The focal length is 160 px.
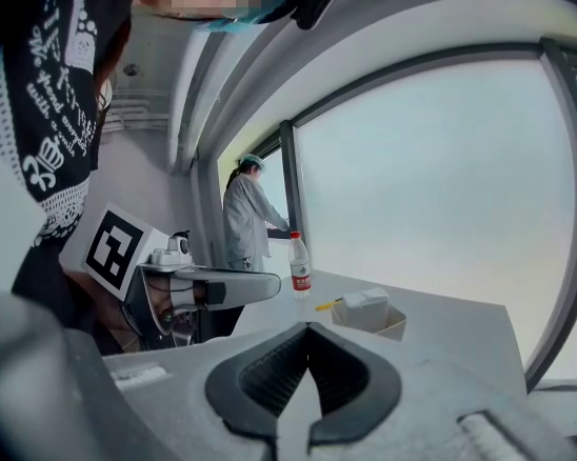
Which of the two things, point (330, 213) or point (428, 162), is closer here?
point (428, 162)

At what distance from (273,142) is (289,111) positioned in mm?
361

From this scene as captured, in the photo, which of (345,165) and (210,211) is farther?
(210,211)

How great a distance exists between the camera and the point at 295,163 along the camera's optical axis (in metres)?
1.160

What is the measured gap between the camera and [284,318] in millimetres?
400

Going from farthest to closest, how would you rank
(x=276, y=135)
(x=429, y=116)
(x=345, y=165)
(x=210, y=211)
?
(x=210, y=211) → (x=276, y=135) → (x=345, y=165) → (x=429, y=116)

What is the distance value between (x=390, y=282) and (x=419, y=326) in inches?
23.28

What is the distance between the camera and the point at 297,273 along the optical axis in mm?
472

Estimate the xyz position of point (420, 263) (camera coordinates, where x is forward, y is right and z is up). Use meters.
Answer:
(0.628, 0.662, -0.160)

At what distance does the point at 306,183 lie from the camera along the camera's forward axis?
1.184 meters

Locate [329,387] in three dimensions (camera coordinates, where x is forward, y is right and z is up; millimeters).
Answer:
(70, 22, -98)

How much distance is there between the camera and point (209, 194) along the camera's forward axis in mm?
2157

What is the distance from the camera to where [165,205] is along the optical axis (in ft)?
6.832

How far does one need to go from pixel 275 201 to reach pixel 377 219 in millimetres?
1029

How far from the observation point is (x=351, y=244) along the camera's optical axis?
0.958m

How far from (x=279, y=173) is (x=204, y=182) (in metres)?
1.300

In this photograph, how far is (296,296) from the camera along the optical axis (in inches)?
19.13
